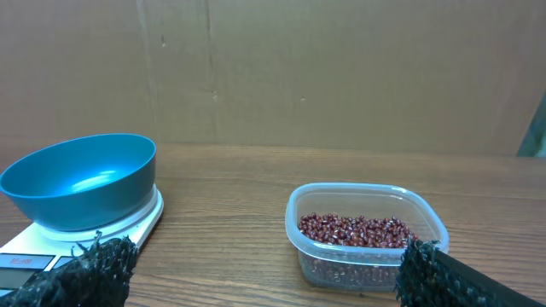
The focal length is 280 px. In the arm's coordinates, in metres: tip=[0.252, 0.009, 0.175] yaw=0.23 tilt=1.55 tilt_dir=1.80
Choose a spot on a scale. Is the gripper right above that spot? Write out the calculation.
Scale: pixel (37, 251)
Spot straight below the gripper: below the picture
Error right in the picture ≈ -0.266 m
Error up in the picture ≈ 0.162 m
Picture right, in the arm's axes = (cos(yaw), sin(yaw)) = (cos(0.23), sin(0.23)) = (0.974, 0.228)
Picture up, in the arm's axes = (-sin(yaw), cos(yaw)) = (-0.228, 0.974)
Move = error right × picture right + error up × picture up = -0.266 × (0.974, 0.228) + 0.162 × (-0.228, 0.974) = (-0.296, 0.097) m
Target = tip + move = (0.252, 0.009) + (-0.296, 0.097) = (-0.044, 0.106) m
Length of the move = √((-0.296)² + 0.097²) = 0.311 m
Lined up (within 0.02 m)? 0.311 ≥ 0.02, so no
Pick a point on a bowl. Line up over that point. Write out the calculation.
Bowl: pixel (80, 182)
Spot straight below the gripper: below the picture
Error right in the picture ≈ -0.277 m
Error up in the picture ≈ 0.269 m
Picture right, in the arm's axes = (cos(yaw), sin(yaw)) = (cos(0.23), sin(0.23)) = (0.974, 0.228)
Picture up, in the arm's axes = (-sin(yaw), cos(yaw)) = (-0.228, 0.974)
Move = error right × picture right + error up × picture up = -0.277 × (0.974, 0.228) + 0.269 × (-0.228, 0.974) = (-0.331, 0.199) m
Target = tip + move = (0.252, 0.009) + (-0.331, 0.199) = (-0.079, 0.208) m
Length of the move = √((-0.331)² + 0.199²) = 0.386 m
Lined up before the move (within 0.02 m)? 0.386 ≥ 0.02, so no
